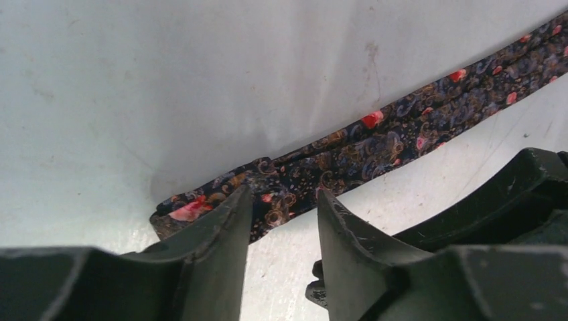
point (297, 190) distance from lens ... 17 centimetres
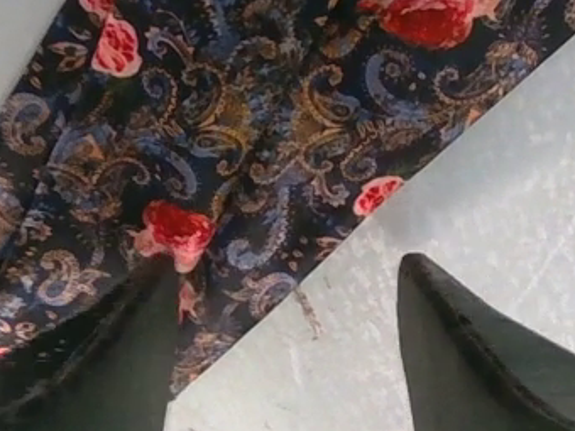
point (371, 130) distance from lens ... 13 centimetres
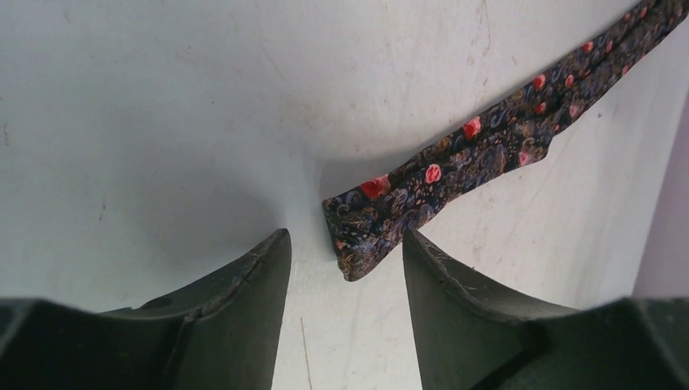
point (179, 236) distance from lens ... 13 centimetres
